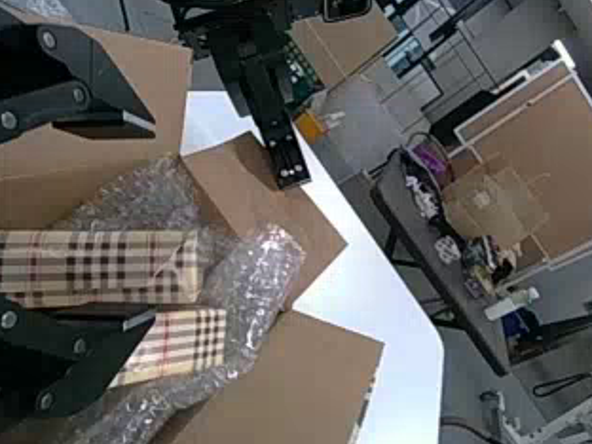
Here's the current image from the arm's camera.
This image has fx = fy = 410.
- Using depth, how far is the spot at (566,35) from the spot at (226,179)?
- about 6.44 metres
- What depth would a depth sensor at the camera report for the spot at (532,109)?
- about 2.93 metres
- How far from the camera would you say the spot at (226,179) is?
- about 0.32 metres
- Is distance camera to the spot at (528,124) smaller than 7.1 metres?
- yes
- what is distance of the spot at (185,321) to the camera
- about 0.20 metres
